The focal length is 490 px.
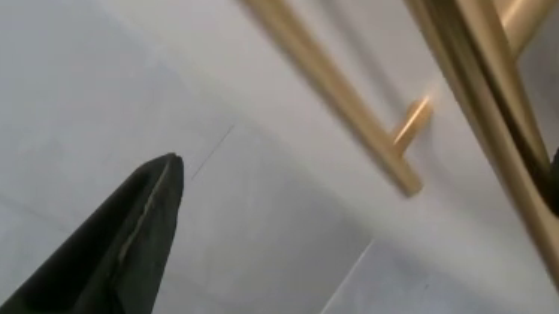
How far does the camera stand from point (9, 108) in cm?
48.8

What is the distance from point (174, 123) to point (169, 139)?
0.020 metres

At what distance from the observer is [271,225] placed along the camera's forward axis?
2.329ft

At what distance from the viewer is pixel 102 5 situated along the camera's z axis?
1.635 ft

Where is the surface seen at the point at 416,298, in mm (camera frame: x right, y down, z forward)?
(221, 227, 763)

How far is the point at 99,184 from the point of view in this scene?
55.7 centimetres

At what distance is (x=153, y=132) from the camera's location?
0.569 meters

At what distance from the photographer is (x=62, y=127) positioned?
517 mm

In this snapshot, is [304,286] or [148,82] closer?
[148,82]

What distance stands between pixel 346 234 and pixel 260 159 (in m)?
0.237

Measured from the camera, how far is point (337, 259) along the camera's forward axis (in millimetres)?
818

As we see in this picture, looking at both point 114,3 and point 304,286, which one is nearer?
point 114,3

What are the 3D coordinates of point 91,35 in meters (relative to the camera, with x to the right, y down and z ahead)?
(-0.180, -0.118, 0.505)

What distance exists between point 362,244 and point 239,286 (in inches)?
9.40

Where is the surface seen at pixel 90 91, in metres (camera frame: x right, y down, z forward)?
(-0.187, -0.065, 0.521)

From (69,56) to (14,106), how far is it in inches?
2.71

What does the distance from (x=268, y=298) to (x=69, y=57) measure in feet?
1.464

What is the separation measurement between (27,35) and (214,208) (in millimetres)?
285

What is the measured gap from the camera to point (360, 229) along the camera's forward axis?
0.832 m

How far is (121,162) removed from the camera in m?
0.561
